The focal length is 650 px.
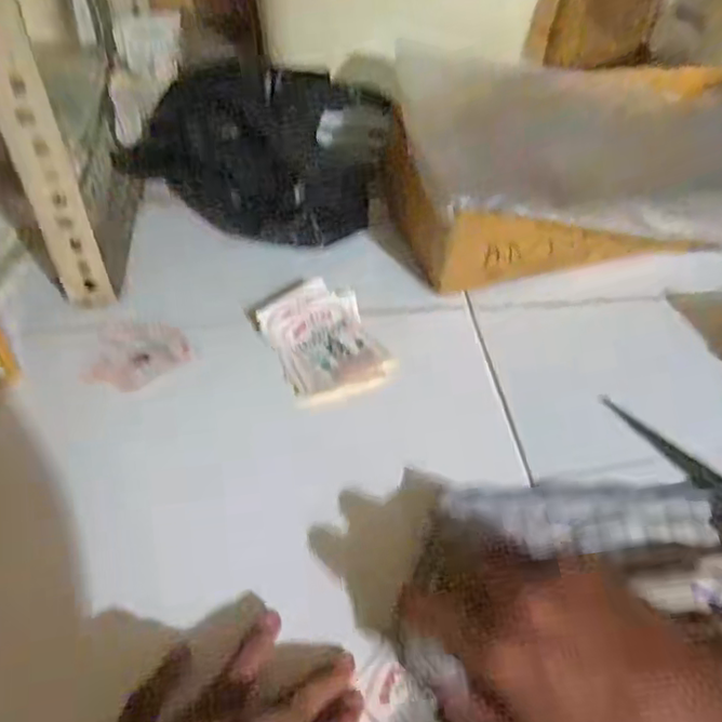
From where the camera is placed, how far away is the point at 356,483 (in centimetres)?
60.5

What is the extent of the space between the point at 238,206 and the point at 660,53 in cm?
57.7

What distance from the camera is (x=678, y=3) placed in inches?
29.96

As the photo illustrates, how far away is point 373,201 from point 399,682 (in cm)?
39.3

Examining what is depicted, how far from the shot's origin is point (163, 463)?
1.805 ft

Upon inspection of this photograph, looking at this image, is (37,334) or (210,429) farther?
(210,429)

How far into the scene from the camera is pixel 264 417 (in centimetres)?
59.8

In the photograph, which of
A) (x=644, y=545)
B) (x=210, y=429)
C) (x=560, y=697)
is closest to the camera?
(x=560, y=697)

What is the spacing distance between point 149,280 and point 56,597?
26.2 cm

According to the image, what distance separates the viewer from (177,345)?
0.488 meters

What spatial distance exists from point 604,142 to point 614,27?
257 mm

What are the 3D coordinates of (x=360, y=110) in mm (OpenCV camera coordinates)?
(0, -219, 568)

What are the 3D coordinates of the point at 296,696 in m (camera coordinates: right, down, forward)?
(-0.030, 0.158, 0.305)

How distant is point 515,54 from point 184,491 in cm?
53.8

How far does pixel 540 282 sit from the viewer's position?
58.7cm

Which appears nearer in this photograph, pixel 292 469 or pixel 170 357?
pixel 170 357

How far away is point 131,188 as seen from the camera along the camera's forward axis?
2.012 feet

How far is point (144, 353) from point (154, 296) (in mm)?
104

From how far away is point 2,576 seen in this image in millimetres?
441

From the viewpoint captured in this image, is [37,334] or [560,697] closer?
[560,697]

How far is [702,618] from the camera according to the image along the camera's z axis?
0.322 meters

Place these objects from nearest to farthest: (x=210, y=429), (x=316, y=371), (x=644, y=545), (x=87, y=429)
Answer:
(x=644, y=545)
(x=316, y=371)
(x=87, y=429)
(x=210, y=429)

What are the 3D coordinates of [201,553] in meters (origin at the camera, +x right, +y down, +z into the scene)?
(-0.134, 0.162, 0.544)
